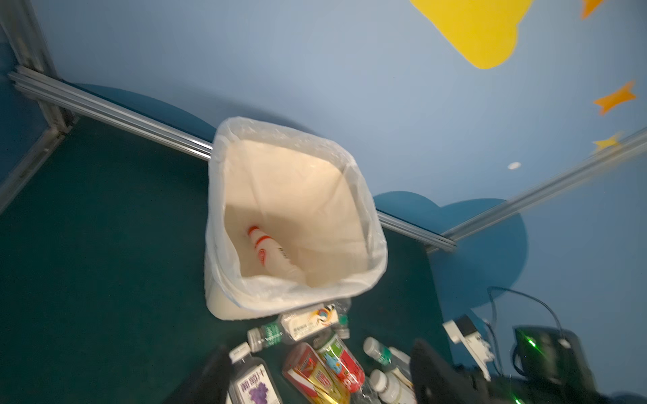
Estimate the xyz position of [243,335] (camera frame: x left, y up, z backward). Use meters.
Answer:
(0.157, -0.234, -0.462)

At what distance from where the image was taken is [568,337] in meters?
0.33

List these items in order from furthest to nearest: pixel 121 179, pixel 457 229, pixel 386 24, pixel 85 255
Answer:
1. pixel 457 229
2. pixel 121 179
3. pixel 85 255
4. pixel 386 24

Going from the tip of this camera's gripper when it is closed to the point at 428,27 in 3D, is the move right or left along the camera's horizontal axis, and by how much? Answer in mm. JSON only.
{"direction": "right", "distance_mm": 169}

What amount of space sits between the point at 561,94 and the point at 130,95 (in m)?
0.86

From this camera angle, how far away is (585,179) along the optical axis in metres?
0.61

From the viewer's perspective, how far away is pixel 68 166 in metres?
0.43

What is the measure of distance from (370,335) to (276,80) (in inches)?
24.54

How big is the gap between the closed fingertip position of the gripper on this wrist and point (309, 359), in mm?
428

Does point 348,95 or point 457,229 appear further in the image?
point 457,229

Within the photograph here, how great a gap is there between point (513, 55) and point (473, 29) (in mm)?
93

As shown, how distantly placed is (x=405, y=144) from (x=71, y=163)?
27.25 inches

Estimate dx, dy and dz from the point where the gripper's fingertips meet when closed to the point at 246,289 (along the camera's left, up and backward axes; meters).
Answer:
(0.078, -0.026, -0.144)

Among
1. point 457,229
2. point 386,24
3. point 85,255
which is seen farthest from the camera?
point 457,229

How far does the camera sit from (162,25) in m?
0.37

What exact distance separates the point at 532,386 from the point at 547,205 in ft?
1.82

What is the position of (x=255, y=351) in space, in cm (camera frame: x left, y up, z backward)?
(12.7, -25.4, -44.5)

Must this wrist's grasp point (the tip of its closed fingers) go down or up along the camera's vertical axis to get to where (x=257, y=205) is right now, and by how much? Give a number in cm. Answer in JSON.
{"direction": "up", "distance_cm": 6.4}

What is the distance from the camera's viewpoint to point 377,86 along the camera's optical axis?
0.43 metres

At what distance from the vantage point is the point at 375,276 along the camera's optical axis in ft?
1.07

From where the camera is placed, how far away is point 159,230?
0.46 meters

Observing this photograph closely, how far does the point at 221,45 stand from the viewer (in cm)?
39.1

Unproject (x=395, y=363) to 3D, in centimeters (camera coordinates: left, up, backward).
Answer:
(-19.0, -35.4, -56.9)

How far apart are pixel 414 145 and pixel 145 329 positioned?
0.65m

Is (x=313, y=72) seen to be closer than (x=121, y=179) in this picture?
Yes

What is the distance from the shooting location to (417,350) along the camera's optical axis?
8.7 cm

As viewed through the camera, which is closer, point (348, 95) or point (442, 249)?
point (348, 95)
